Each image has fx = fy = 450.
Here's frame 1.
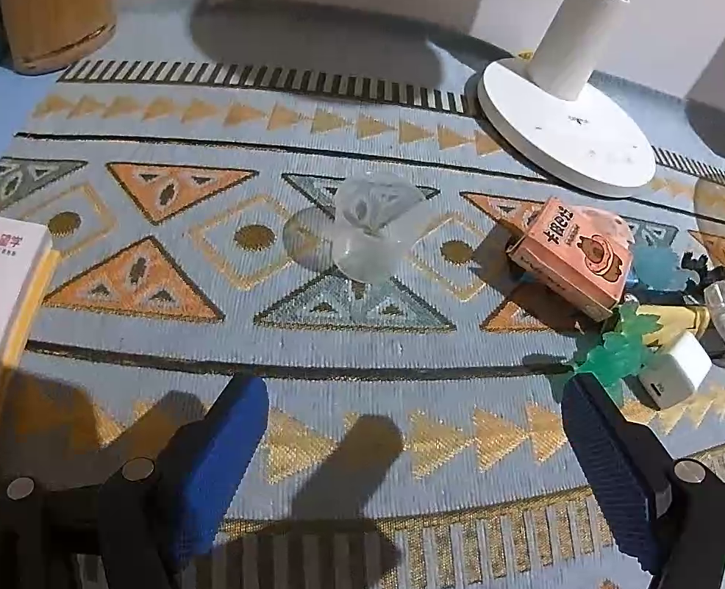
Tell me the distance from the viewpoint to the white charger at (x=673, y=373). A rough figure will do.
Maybe 179 millimetres.
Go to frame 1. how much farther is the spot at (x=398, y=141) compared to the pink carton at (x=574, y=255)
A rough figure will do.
Roughly 68 millimetres farther from the camera.
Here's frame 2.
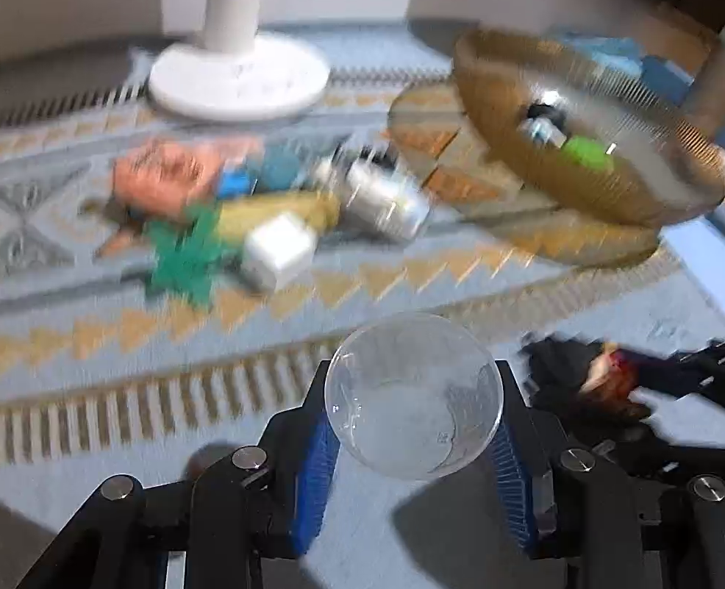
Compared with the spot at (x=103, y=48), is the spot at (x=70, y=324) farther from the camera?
nope
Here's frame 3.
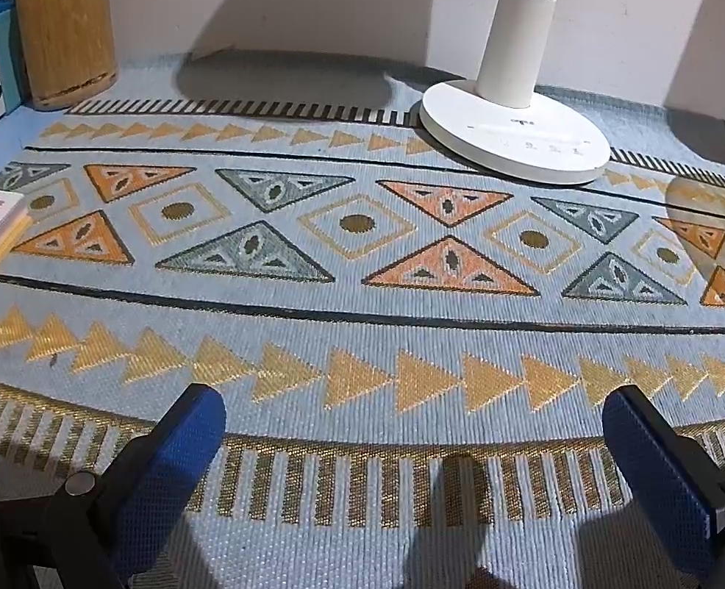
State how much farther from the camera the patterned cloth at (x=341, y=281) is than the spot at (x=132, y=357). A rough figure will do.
40 millimetres.
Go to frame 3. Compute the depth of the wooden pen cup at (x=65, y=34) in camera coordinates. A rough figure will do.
281 millimetres or so.
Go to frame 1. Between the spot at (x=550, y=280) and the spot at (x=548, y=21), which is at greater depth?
The spot at (x=548, y=21) is the farther one.
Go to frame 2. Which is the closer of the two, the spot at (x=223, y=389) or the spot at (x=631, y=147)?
The spot at (x=223, y=389) is the nearer one.
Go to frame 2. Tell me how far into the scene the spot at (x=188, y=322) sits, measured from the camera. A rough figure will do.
214 millimetres from the camera.
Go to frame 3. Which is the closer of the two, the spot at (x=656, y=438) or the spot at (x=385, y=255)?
The spot at (x=656, y=438) is closest.
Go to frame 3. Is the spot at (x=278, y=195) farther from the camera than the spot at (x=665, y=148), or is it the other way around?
My answer is the spot at (x=665, y=148).
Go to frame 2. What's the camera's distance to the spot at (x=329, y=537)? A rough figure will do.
Depth: 167 millimetres.
